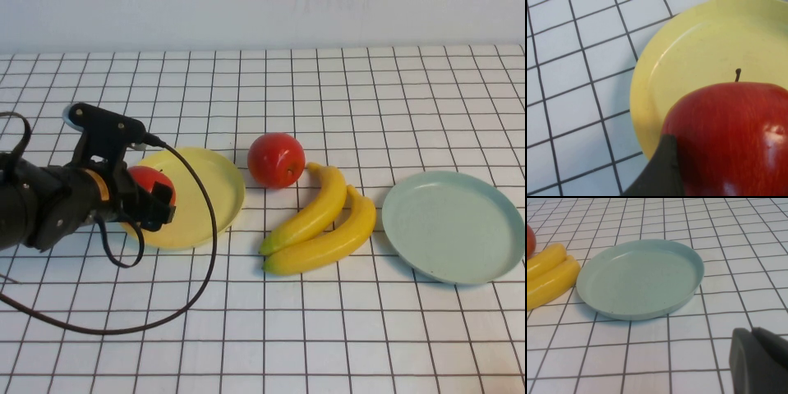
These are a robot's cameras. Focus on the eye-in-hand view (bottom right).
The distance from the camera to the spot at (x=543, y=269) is 0.38 meters.
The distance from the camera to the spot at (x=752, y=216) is 0.52 meters.
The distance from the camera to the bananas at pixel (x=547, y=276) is 0.37 meters.
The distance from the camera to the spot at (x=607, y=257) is 0.43 meters.
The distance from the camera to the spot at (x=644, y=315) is 0.31 meters.
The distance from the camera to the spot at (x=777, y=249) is 0.42 meters.
